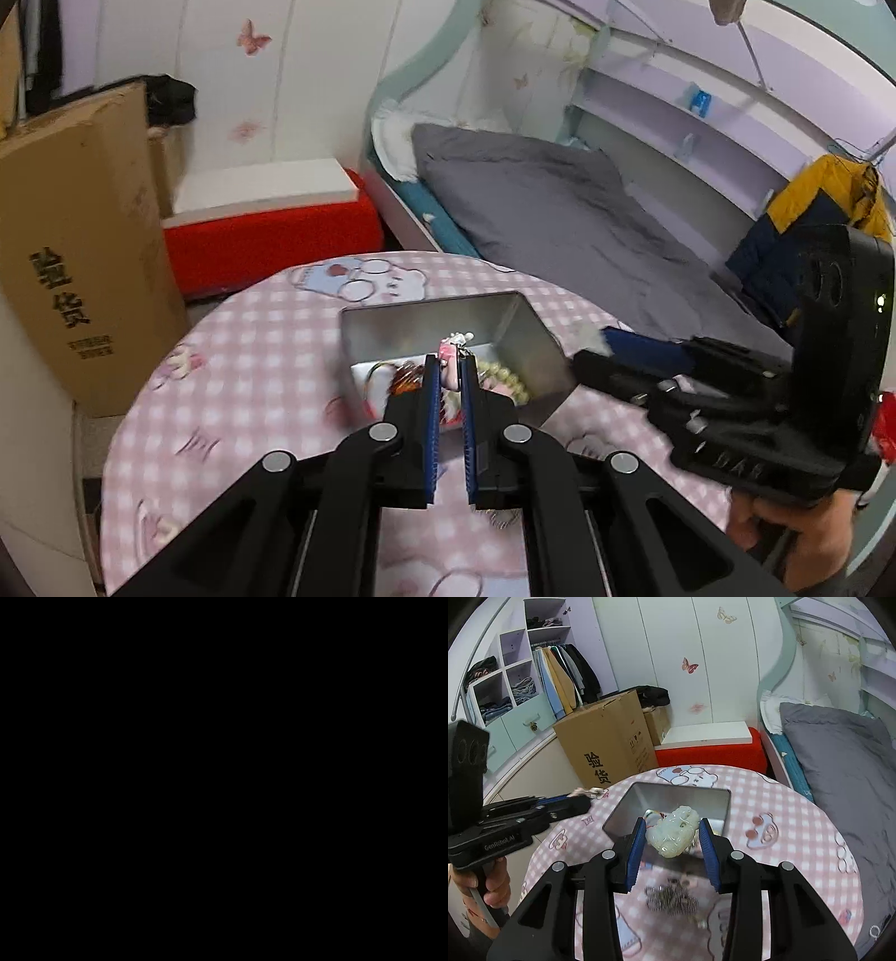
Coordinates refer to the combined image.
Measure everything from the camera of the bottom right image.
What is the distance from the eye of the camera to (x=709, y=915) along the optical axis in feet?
0.477

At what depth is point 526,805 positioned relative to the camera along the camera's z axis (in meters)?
0.123

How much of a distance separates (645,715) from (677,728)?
38.5 cm

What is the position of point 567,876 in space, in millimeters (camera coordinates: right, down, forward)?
(-48, 45, 61)

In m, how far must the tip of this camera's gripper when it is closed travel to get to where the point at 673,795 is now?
0.117

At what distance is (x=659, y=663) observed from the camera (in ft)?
3.574

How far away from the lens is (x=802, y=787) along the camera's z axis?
577 mm

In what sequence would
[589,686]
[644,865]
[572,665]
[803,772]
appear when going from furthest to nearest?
[589,686], [572,665], [803,772], [644,865]

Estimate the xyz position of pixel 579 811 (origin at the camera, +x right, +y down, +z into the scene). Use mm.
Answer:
(-79, 28, 134)

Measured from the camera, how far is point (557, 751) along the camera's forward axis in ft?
2.864

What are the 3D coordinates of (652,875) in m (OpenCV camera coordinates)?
(-0.025, 0.127, 0.203)

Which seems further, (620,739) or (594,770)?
(594,770)

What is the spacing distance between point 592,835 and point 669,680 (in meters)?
1.248

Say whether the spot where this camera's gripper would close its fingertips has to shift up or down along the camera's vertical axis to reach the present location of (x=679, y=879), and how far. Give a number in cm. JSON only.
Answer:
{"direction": "down", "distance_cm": 8.8}

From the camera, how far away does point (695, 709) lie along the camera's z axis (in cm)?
128.8

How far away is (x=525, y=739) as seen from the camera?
0.720m

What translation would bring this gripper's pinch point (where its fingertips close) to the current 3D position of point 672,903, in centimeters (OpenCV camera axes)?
(0.1, 11.1, 3.8)

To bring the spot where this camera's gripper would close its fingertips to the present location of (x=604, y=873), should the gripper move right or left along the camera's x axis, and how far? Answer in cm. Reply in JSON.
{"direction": "left", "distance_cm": 3.0}

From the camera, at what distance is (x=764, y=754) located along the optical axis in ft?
3.592

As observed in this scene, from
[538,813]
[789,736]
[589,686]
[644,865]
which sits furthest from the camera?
[589,686]

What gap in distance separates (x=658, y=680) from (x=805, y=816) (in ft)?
4.331

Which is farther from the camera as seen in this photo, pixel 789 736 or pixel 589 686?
pixel 589 686

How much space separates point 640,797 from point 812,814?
284 mm

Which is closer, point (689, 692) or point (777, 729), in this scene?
point (777, 729)

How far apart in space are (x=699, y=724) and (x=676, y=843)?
1363 millimetres

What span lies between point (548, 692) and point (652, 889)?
1191mm

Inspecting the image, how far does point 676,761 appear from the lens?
3.937ft
